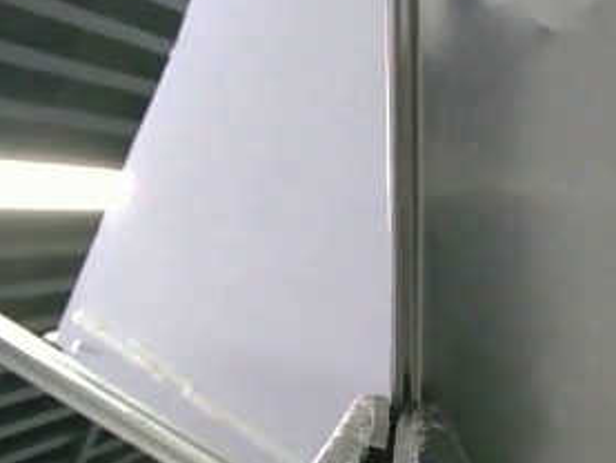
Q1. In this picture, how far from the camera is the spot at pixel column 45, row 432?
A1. 4112 millimeters

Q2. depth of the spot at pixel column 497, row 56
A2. 142 millimeters

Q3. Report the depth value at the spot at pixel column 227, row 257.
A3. 1075 millimeters

